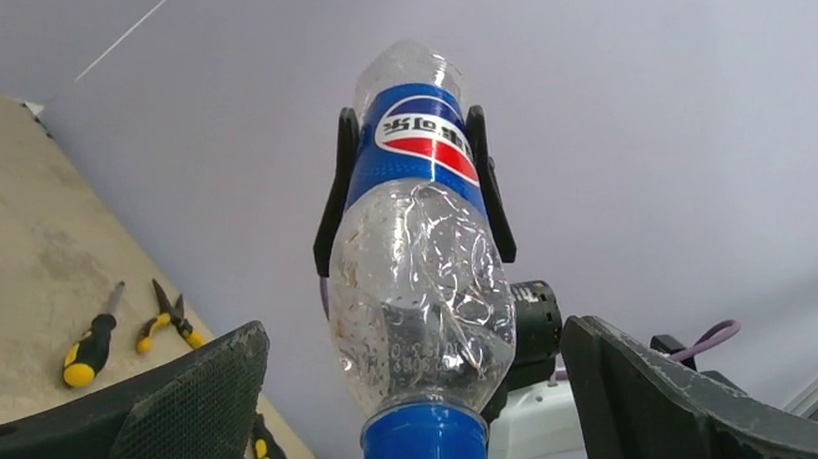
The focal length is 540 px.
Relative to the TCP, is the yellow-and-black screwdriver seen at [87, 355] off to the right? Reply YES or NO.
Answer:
NO
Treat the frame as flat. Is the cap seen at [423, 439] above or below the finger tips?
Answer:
below
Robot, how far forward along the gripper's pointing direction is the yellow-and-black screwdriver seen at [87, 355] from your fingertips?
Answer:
14.5 cm
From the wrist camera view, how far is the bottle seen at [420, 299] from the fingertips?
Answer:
2.5 cm
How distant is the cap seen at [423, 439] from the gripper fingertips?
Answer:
4.7 cm
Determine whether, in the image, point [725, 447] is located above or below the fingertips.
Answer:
below
